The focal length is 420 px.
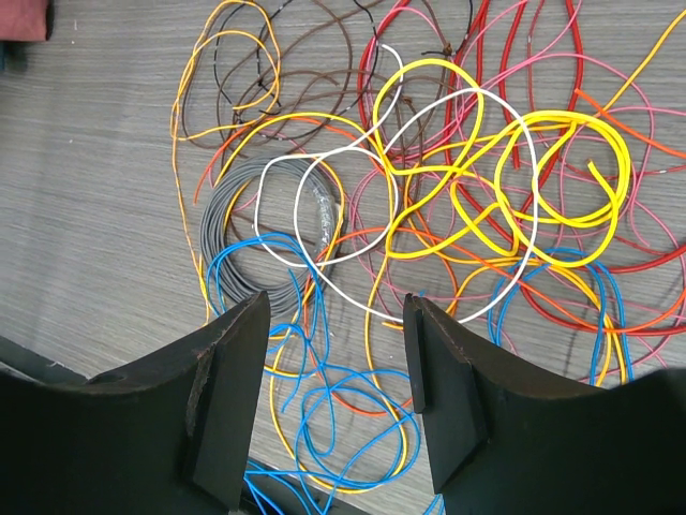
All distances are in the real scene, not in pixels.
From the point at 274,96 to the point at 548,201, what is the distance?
0.210 m

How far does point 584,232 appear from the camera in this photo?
0.238m

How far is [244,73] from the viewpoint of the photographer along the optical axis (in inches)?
13.19

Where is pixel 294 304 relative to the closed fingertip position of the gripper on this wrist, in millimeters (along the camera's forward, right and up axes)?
(150, -33, -16)

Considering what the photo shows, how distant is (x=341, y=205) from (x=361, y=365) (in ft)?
0.360

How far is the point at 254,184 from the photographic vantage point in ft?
1.068

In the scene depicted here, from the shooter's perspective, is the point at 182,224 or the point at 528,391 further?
the point at 182,224

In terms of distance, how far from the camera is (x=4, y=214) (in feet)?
1.480

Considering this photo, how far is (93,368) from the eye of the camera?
38.8 cm

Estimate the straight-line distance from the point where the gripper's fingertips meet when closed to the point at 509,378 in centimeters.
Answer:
8.0

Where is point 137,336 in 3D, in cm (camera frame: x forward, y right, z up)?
(36.8, -18.3, -7.0)

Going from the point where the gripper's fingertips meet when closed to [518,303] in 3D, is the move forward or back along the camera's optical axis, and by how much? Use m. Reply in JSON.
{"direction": "forward", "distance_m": 0.101}

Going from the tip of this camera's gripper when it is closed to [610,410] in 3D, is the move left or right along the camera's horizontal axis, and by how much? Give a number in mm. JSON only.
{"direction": "right", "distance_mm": 30}

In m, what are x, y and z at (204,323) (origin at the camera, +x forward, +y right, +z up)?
(0.341, -0.114, -0.054)

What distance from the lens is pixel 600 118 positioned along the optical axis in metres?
0.239

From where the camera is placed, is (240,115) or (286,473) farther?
(240,115)

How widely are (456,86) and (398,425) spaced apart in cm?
22.0

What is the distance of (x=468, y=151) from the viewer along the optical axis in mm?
263

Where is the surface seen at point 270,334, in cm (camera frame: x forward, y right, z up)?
(30.7, -5.4, -5.6)

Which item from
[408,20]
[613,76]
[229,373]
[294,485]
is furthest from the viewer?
[294,485]

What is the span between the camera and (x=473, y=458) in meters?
0.078

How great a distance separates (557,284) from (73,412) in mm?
249

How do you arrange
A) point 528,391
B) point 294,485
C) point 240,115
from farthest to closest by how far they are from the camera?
1. point 240,115
2. point 294,485
3. point 528,391

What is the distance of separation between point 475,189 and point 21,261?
0.458 metres

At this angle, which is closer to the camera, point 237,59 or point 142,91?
point 237,59

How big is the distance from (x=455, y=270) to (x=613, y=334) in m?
0.092

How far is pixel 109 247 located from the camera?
0.387 metres
